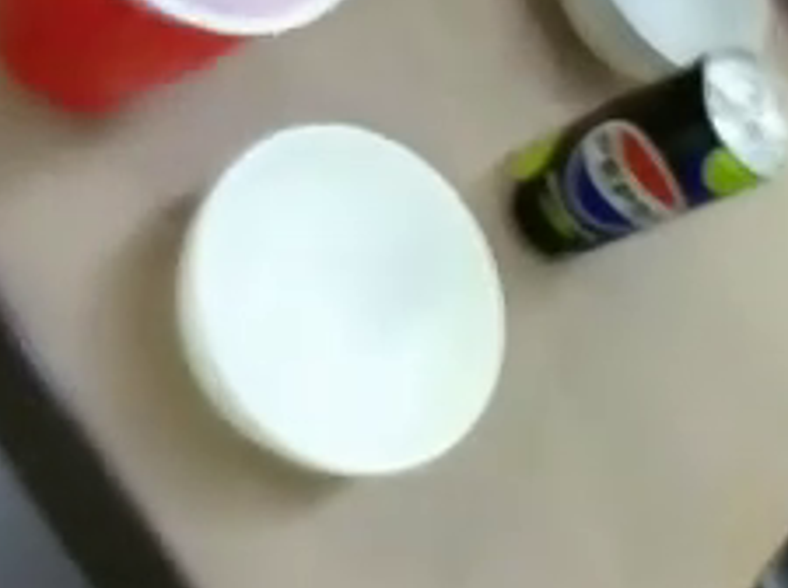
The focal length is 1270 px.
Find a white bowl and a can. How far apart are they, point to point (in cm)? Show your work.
White bowl: at (337, 278), depth: about 40.4 cm
Can: at (688, 141), depth: about 43.0 cm
Difference in the image plane: about 12.6 cm
Depth difference = 43.0 - 40.4 = 2.6 cm
Straight-line distance = sqrt(difference in the image plane^2 + depth difference^2) = sqrt(12.6^2 + 2.6^2) = 12.9 cm
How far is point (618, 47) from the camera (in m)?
0.530
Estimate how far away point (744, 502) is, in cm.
53.6
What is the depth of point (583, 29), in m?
0.540
